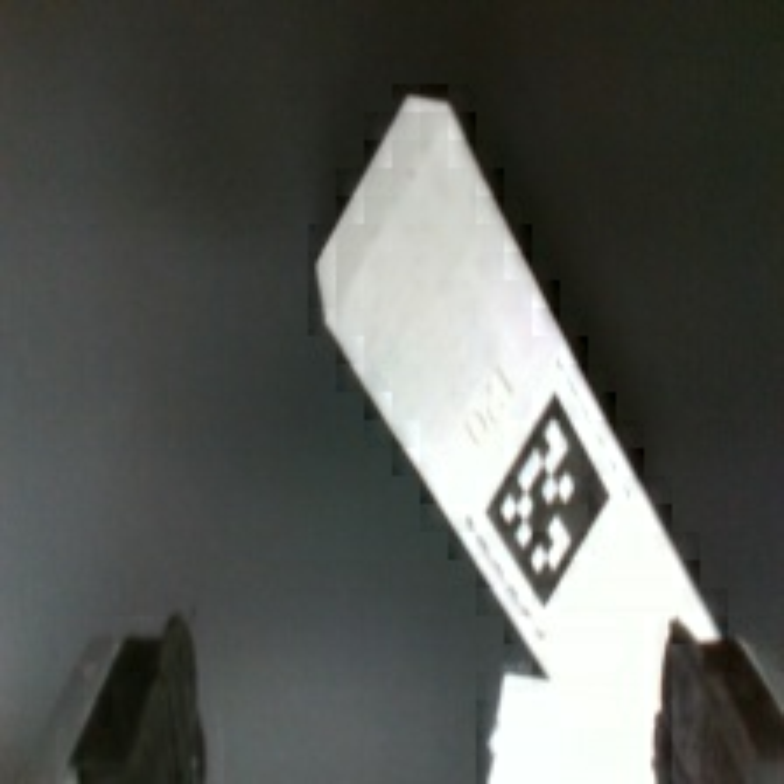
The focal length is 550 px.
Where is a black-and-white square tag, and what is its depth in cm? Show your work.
Position in the image: (551, 495)
Endpoints: (509, 477), (591, 524)
Size in pixels = √((591 − 509)² + (524 − 477)²) = 95 px
Actual size ≈ 2.0 cm
Depth = focal length × actual size / size in pixels = 550 × 2.0 / 95 = 11.6 cm
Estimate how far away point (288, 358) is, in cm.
13.0
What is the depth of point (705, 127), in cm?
14.2
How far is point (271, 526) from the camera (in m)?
0.14
